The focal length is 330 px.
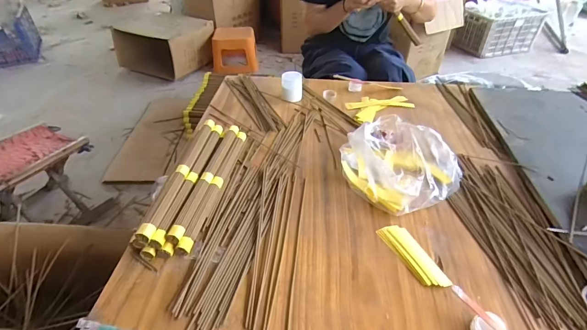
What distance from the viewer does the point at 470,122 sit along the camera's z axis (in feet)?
2.64

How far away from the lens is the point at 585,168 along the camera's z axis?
0.64 m

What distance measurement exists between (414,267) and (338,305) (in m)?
0.13

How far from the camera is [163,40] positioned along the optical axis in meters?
1.73

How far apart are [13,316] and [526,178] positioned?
1.01 m

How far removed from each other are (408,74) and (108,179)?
116.1 centimetres

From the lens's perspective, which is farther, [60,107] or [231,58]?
[231,58]

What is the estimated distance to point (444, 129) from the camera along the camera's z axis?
78.0 centimetres

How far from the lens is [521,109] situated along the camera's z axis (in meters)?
0.87

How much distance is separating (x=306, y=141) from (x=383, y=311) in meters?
0.40

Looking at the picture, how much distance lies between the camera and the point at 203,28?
191.9cm

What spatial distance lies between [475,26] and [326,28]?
56.59 inches

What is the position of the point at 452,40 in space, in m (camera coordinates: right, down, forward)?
(1.136, -0.890, 2.349)

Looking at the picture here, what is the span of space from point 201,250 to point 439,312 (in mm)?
362

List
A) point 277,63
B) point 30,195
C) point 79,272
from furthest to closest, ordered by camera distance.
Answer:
1. point 277,63
2. point 30,195
3. point 79,272

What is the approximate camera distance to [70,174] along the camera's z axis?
4.243 ft

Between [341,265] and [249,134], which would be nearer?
[341,265]

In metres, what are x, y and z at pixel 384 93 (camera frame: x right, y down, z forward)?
(0.254, -0.200, 0.920)

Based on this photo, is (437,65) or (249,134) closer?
(249,134)

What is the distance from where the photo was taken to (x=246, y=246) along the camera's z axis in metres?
0.53

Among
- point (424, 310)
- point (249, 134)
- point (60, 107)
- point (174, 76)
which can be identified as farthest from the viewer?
point (174, 76)

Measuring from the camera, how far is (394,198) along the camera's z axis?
1.900 feet

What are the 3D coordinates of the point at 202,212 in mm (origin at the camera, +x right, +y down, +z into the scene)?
(-157, 82, 569)
